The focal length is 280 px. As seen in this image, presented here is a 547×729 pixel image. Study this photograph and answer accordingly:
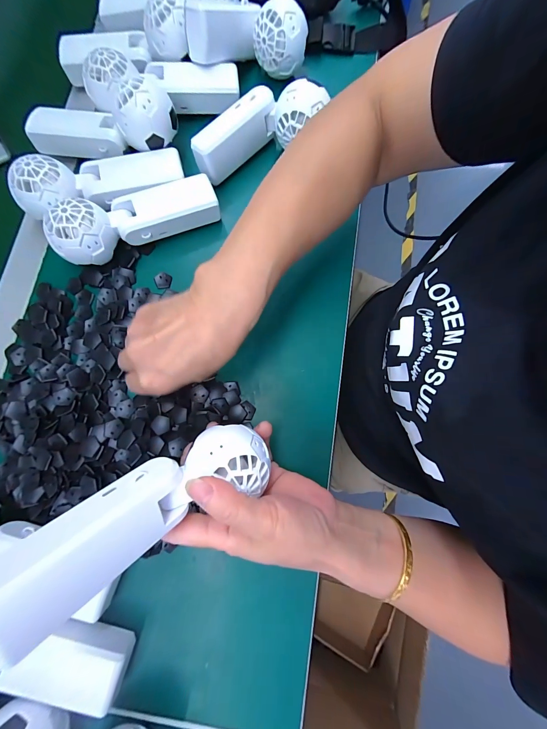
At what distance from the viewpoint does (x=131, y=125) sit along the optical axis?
287mm

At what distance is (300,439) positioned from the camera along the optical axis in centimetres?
28.2

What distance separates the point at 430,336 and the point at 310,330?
134 mm

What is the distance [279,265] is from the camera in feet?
0.684

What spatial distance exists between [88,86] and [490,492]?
20.93 inches

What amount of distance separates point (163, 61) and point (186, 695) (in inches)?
25.84

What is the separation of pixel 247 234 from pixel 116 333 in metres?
0.181

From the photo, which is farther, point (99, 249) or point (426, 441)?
point (99, 249)

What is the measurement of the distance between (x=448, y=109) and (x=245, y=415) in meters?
0.272

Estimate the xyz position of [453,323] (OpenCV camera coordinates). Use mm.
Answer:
(129, -29, 203)

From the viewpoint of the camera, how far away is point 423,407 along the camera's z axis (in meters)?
0.197

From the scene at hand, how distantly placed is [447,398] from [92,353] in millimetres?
323

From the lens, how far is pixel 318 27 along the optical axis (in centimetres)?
35.5

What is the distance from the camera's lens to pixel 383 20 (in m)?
0.380

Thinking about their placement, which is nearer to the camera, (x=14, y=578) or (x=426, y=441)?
(x=14, y=578)

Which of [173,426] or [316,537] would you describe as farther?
[173,426]

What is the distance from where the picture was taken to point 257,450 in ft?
0.670

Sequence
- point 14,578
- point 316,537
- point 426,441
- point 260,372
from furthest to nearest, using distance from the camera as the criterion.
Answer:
point 260,372 > point 426,441 > point 316,537 > point 14,578

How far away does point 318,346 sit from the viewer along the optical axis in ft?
1.046

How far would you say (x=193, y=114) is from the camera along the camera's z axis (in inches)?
13.63

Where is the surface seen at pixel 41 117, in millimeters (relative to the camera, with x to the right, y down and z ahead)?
(-260, -276, 315)

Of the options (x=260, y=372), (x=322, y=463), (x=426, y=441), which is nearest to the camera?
(x=426, y=441)

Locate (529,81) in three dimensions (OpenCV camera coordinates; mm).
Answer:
(135, -149, 149)
